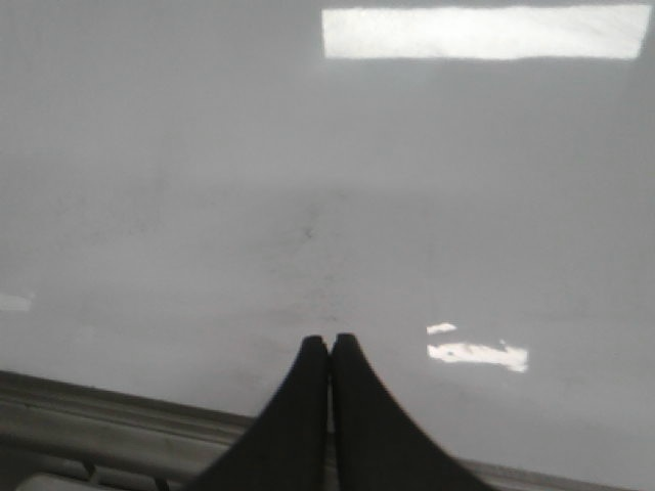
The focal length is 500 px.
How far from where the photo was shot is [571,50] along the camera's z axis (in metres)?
0.147

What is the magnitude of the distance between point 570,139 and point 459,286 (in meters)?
0.053

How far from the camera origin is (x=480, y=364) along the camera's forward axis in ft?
0.476

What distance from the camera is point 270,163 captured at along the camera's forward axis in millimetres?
157

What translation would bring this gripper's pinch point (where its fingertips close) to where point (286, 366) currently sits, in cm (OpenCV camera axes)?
(-1.4, 0.8, 3.5)

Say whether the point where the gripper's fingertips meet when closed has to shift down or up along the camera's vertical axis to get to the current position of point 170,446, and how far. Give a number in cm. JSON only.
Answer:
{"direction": "down", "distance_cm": 3.1}

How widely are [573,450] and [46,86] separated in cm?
19.8

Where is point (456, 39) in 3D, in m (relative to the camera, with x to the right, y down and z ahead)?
(0.038, -0.059, 0.151)

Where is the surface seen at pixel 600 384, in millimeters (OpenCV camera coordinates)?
(75, 42, 141)

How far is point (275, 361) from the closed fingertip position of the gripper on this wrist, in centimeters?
4.0

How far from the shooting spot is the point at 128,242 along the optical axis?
16.2cm

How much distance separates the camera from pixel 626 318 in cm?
14.1

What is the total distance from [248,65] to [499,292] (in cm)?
10.4

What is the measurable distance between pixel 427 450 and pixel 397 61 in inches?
4.62

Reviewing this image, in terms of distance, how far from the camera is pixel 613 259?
0.466 feet

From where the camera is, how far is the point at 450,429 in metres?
0.144

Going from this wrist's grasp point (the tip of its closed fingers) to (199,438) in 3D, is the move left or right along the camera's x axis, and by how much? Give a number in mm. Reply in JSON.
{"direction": "left", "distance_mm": 40}

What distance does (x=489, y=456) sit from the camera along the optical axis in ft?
0.469

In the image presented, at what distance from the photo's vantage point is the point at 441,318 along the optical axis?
14.7 cm

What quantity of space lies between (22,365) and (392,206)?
0.423ft

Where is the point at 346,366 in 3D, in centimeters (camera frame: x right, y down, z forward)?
(0.3, 2.7, 10.1)

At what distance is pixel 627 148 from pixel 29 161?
18.6cm
